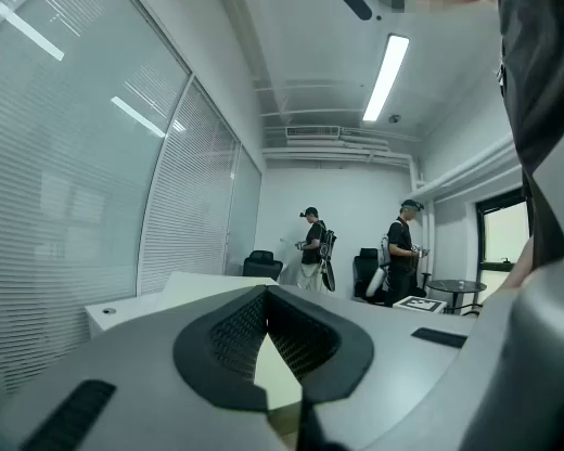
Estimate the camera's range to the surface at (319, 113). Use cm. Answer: 236.3cm from the camera.
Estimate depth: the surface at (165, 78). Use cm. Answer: It's 61.4cm away.
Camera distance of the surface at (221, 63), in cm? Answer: 107.1cm.
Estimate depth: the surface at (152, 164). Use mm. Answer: Estimated at 718mm.
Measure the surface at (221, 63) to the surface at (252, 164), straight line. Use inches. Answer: Estimated: 55.0in.
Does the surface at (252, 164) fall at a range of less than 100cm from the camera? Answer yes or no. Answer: No
